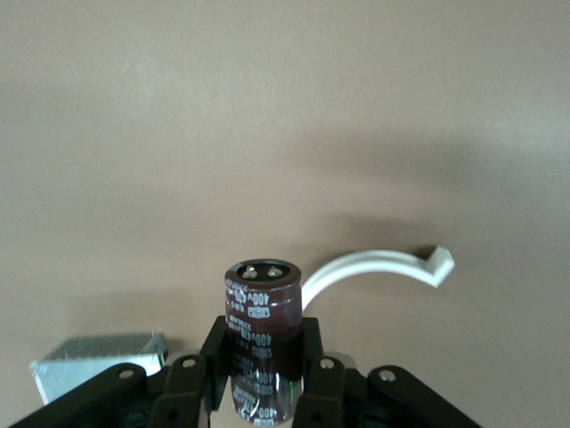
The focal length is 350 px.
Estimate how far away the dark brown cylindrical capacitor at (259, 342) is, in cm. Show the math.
Actual size ≈ 2.8 cm
Edges: (232, 342), (302, 342)
Size in pixels = 302 - 232 = 70 px
Depth = focal length · actual size / size in pixels = 350 · 2.8 / 70 = 14.0 cm
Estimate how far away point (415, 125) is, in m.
0.271
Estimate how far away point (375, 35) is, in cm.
25.8
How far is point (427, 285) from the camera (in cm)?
30.3
